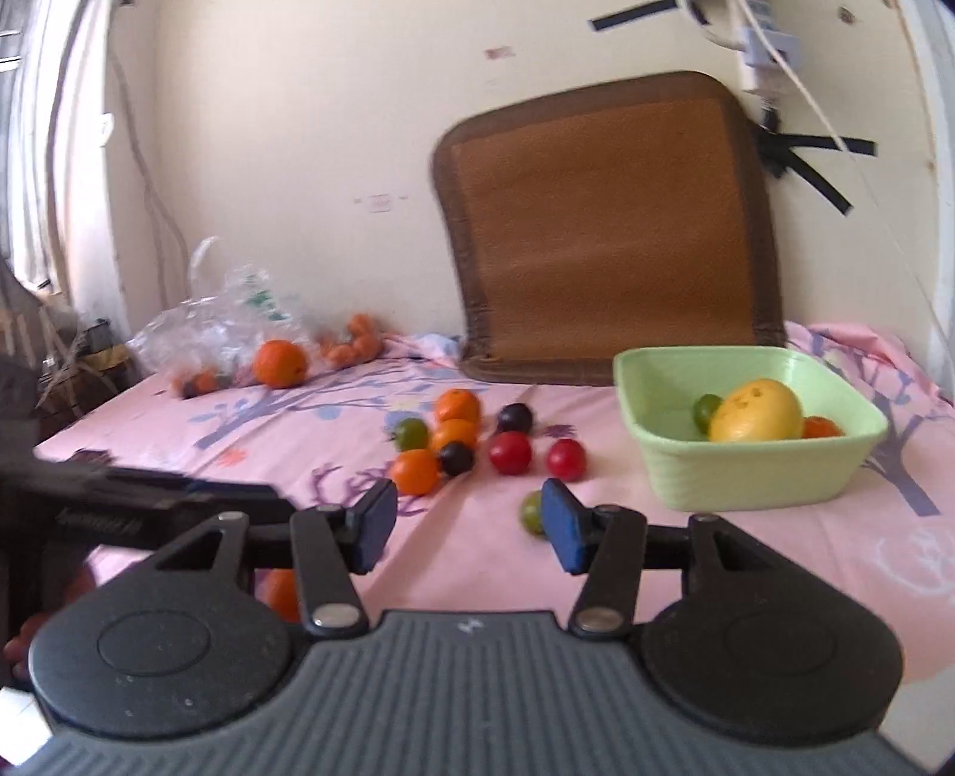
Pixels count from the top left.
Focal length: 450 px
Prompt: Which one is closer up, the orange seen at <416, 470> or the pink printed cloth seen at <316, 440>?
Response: Between the pink printed cloth seen at <316, 440> and the orange seen at <416, 470>, the nearer to the camera turns out to be the orange.

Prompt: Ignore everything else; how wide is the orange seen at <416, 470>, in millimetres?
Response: To grasp the orange seen at <416, 470>, the gripper must open about 34 millimetres.

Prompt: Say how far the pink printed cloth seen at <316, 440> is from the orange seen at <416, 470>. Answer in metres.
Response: The distance separating the pink printed cloth seen at <316, 440> and the orange seen at <416, 470> is roughly 0.14 metres.

